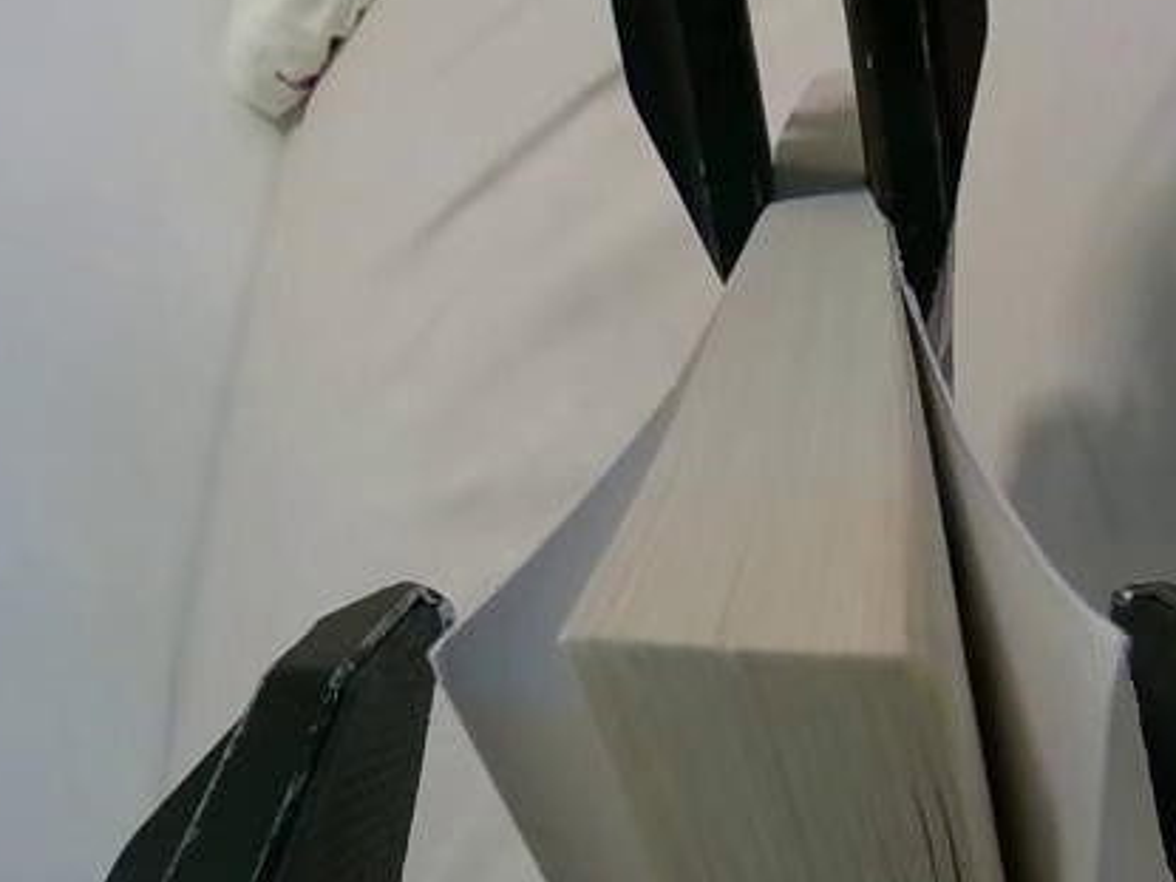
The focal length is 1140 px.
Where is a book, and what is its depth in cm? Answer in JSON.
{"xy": [783, 704], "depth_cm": 6.9}
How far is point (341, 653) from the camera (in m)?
0.087
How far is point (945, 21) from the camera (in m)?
0.136
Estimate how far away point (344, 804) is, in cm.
8.1
